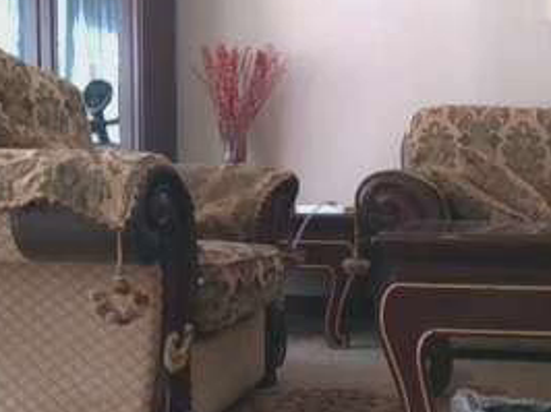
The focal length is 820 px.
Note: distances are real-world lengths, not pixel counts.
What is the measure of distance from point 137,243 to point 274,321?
3.157ft

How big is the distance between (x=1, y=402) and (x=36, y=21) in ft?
7.854

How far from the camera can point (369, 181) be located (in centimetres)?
282.8

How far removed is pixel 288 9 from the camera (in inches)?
150.30

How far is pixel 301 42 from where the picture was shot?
12.484 feet

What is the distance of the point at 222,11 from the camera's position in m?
3.898

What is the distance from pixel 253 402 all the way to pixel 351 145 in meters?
1.756

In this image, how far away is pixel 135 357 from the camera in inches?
63.24

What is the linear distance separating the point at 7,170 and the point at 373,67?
8.073 ft

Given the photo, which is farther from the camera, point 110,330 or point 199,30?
point 199,30

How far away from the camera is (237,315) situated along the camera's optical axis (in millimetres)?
1900

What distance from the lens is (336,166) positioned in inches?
148.28

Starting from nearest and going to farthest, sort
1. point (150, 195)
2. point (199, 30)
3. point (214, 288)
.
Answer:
point (150, 195)
point (214, 288)
point (199, 30)

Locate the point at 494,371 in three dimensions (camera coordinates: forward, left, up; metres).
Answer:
(2.567, -0.705, -0.536)

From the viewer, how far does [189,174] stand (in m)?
2.445

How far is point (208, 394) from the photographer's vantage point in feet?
6.122

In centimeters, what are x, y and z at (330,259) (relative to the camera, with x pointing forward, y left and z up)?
(295.3, -20.1, -19.8)

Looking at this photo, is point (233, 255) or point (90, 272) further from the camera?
point (233, 255)

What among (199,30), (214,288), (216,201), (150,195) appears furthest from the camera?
(199,30)

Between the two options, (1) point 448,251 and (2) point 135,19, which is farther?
(2) point 135,19

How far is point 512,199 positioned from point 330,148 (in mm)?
1128

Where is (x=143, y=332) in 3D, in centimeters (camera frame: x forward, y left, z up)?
(160.8, 25.5, -24.8)

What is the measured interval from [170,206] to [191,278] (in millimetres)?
179
